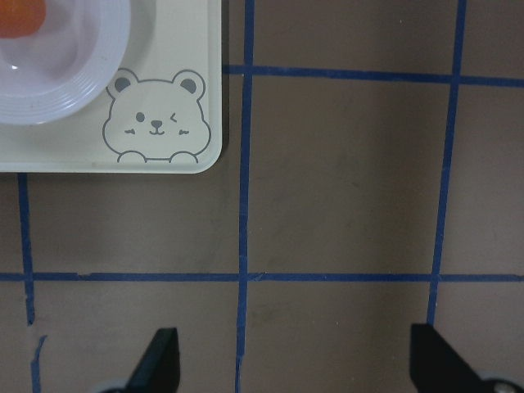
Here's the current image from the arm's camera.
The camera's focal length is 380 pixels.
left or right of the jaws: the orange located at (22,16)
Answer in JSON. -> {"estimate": "left"}
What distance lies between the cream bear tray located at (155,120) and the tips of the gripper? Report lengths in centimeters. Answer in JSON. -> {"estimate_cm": 32.0}
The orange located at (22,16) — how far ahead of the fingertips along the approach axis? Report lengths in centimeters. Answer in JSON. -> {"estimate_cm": 21.5}
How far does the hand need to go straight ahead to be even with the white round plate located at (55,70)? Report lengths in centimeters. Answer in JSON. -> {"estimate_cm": 25.8}
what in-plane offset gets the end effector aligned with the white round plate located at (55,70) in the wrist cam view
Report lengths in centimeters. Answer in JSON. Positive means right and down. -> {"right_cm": -23.2, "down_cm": -16.3}
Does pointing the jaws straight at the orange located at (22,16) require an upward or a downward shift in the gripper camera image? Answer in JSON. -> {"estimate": "up"}
